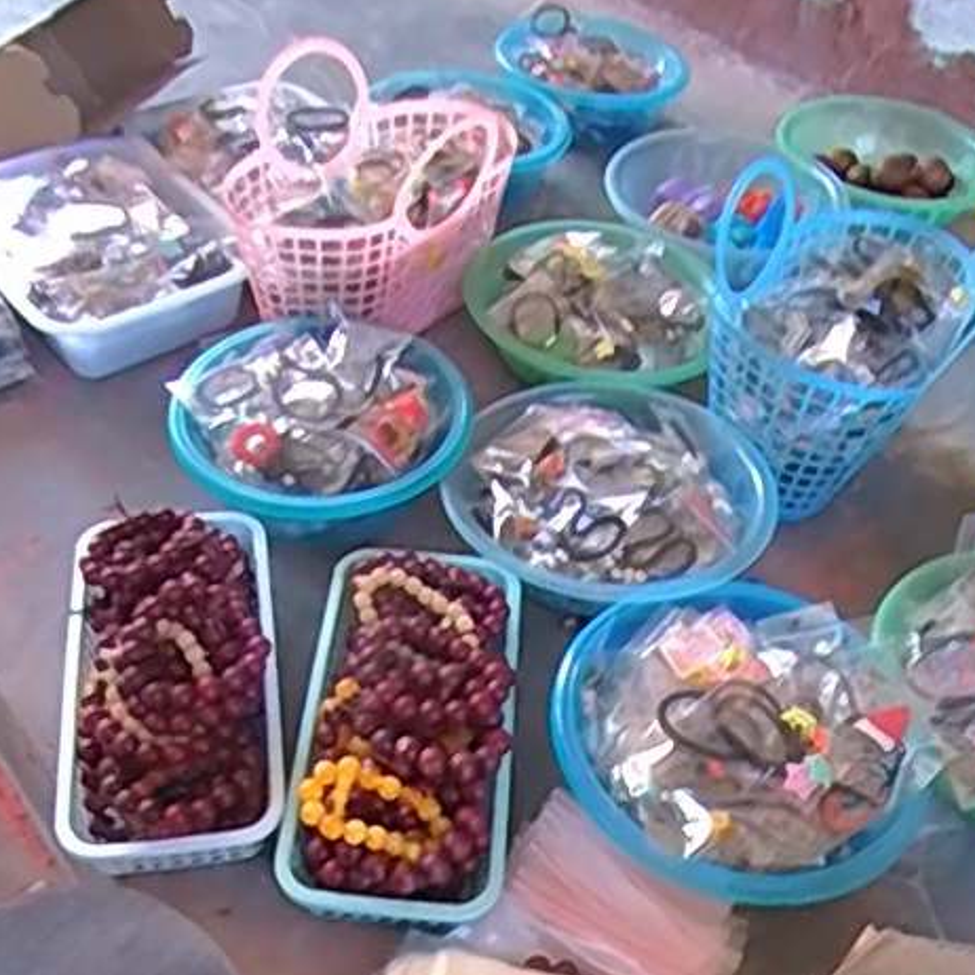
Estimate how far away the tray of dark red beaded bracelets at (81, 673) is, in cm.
74.4
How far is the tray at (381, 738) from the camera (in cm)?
72.7
